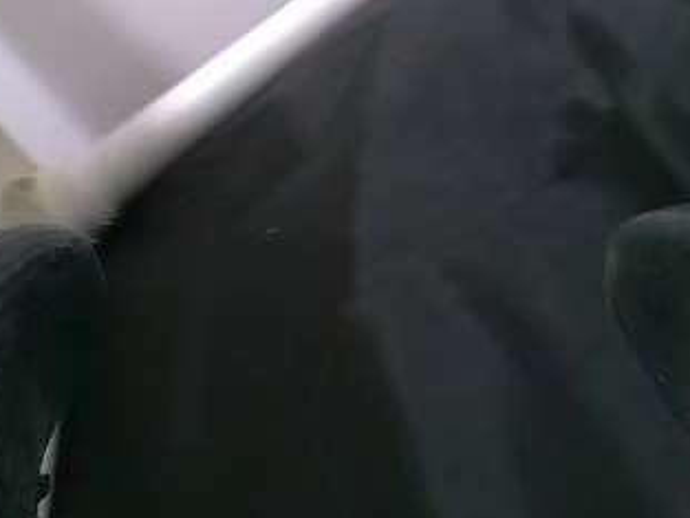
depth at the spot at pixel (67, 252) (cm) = 9.1
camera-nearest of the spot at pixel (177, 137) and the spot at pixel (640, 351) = spot at pixel (640, 351)
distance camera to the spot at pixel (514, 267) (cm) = 24.1
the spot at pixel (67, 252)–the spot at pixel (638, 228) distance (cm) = 6.2
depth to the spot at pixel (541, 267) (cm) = 23.5
